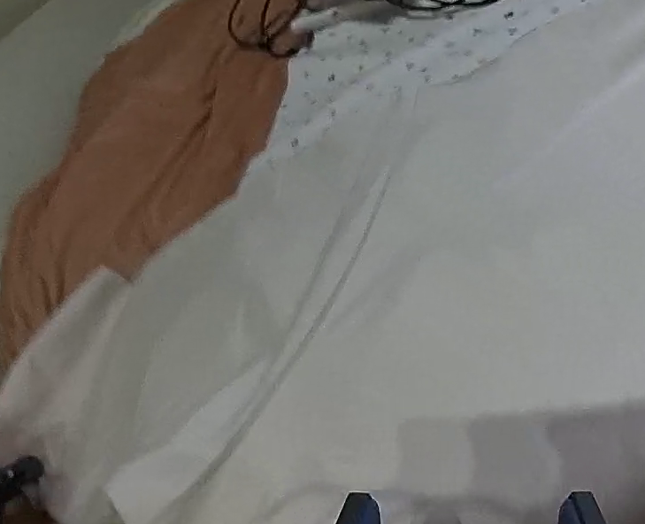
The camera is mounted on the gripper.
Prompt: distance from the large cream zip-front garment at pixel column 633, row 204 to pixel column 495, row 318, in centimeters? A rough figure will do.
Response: 6

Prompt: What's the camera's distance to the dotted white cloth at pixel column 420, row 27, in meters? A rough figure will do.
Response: 0.42

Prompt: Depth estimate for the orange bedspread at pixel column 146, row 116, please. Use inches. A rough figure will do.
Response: 22

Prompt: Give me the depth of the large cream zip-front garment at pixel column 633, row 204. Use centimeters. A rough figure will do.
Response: 16

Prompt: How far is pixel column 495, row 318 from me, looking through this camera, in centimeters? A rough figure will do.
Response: 17

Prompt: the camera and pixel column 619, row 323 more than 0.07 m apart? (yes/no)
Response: Yes.

